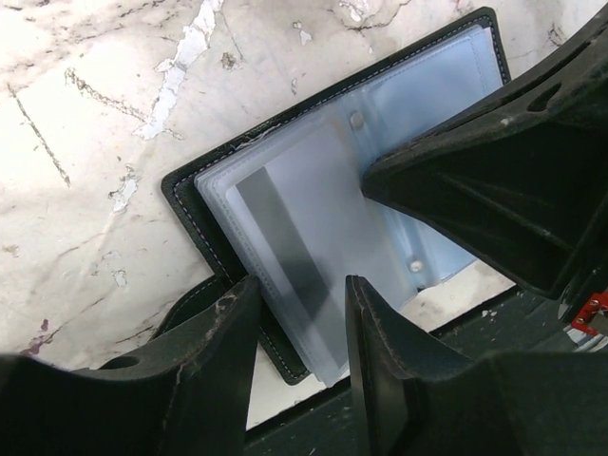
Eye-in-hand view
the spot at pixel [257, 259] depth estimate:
14.8 centimetres.
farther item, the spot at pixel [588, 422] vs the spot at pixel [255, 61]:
The spot at pixel [255, 61].
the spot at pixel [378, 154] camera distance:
16.9 centimetres.
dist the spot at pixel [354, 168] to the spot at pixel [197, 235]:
6.7 centimetres.
